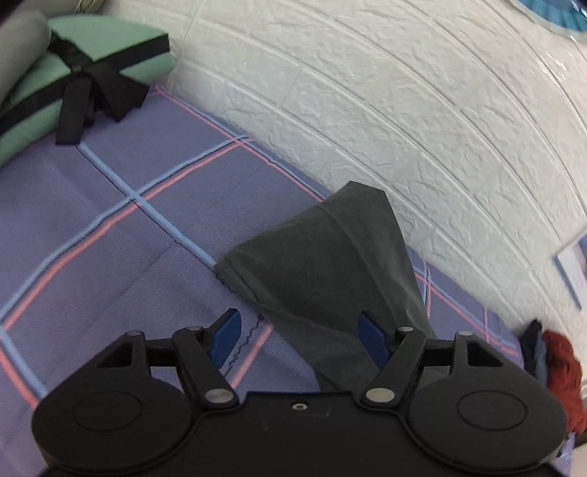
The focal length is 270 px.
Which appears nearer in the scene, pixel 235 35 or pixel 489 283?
pixel 235 35

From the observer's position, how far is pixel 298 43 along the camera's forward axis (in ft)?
0.918

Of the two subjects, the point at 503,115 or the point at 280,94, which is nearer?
the point at 503,115

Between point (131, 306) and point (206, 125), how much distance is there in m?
0.251

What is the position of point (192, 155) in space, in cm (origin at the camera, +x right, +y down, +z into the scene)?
(-11.6, -10.2, 26.5)

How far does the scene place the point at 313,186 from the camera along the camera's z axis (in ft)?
1.108

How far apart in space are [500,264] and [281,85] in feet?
1.451

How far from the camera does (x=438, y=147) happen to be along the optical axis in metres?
0.308

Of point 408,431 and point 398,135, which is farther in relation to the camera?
point 398,135

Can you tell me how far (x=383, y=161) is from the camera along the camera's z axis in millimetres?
350

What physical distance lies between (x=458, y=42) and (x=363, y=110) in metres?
0.163

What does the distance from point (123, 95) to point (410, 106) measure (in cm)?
34.8

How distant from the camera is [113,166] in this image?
0.674ft

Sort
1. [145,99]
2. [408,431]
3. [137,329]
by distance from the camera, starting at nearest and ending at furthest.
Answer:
[408,431]
[137,329]
[145,99]

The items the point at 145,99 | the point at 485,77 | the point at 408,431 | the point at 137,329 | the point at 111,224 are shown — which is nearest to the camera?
the point at 408,431

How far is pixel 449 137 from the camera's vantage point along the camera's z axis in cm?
29.4

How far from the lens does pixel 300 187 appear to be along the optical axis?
321mm

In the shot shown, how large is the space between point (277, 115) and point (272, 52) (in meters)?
0.094

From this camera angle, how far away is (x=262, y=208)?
0.879ft

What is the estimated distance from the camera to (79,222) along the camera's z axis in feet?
0.531

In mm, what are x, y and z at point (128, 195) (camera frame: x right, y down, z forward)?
(-149, -47, 199)

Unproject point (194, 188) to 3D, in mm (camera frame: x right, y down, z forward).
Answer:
(-100, -59, 241)

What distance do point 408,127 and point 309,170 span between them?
158 millimetres
